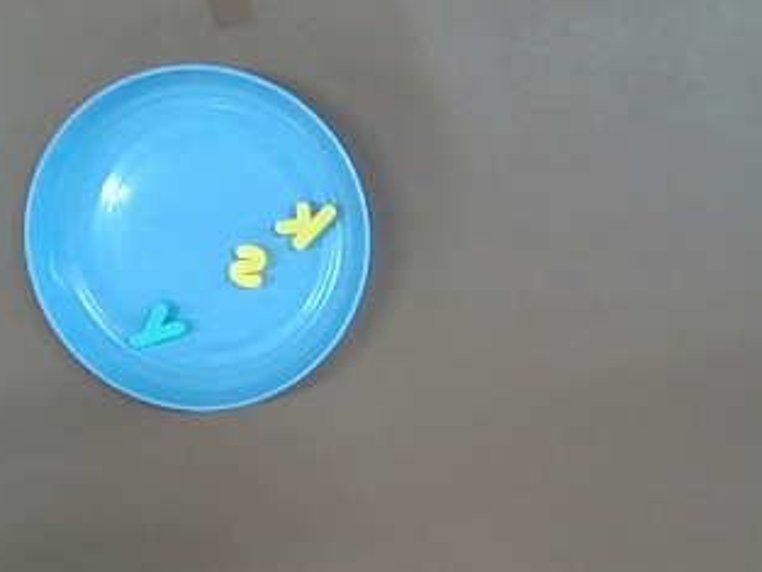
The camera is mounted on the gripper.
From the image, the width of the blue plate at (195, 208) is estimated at 19.7 cm.
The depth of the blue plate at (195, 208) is 55.6 cm.
